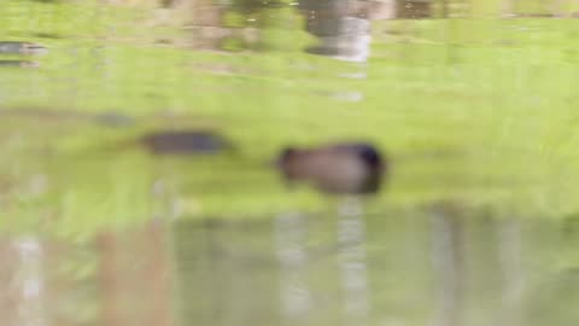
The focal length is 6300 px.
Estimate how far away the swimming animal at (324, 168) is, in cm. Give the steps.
Endpoints: (278, 168), (385, 168)
Real size: about 18.8 cm
Size in pixels = 385 - 278 = 107 px
Distance = focal length * real size / size in pixels = 6300 * 18.8 / 107 = 1106.9 cm
